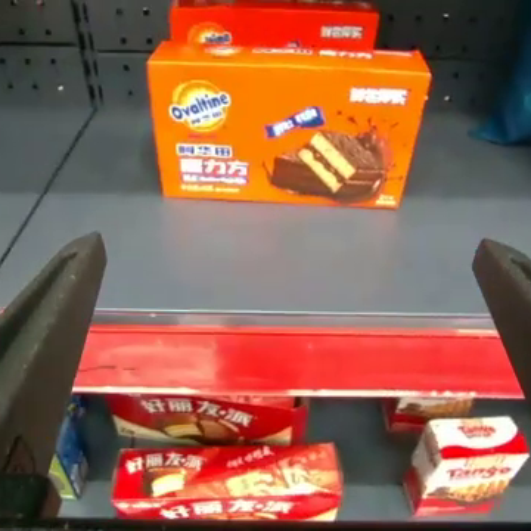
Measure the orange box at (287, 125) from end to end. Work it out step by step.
Actual span ~ 17.5 cm
Edge pixels: (153, 121), (417, 130)
Apparent span = sqrt((417 - 153)**2 + (130 - 121)**2) = 264 px
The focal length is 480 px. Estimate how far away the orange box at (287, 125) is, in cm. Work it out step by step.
Distance from the camera = focal length * actual span / apparent span = 480 * 17.5 / 264 = 31.8 cm
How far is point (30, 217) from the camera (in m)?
0.332
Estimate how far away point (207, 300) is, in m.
0.280
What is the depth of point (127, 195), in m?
0.352
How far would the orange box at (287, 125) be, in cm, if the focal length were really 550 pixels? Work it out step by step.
Distance from the camera = focal length * actual span / apparent span = 550 * 17.5 / 264 = 36.5 cm
